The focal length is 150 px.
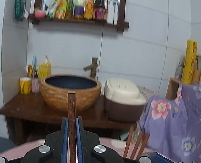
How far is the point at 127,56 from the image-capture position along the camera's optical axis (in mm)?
1171

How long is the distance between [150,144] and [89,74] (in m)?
0.700

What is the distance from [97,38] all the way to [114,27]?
173mm

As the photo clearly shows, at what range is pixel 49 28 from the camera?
102.8 centimetres

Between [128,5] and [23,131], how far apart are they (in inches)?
47.92

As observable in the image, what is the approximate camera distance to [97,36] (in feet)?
3.597

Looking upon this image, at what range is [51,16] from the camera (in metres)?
0.925

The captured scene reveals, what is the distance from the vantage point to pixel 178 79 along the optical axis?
3.861 ft

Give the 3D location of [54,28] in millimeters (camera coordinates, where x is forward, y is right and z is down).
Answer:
(1035, -346, -418)

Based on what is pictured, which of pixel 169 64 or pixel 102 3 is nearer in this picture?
pixel 102 3

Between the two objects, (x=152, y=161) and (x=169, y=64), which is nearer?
(x=152, y=161)

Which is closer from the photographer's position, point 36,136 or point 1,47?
point 1,47

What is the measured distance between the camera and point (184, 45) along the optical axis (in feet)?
3.977

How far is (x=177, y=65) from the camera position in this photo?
49.30 inches

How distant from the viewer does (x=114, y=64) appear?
1.173 m

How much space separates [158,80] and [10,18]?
1.267 metres

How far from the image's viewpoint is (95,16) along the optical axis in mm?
956

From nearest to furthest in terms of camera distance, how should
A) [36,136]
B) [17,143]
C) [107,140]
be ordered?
[107,140]
[17,143]
[36,136]

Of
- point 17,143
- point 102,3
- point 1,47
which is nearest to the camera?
point 1,47

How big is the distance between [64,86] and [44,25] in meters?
0.514

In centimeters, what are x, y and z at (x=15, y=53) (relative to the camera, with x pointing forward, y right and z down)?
(83.8, -55.9, -19.6)

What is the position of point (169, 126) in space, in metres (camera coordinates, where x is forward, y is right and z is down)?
(0.766, 0.422, 0.256)

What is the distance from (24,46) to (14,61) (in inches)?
7.82
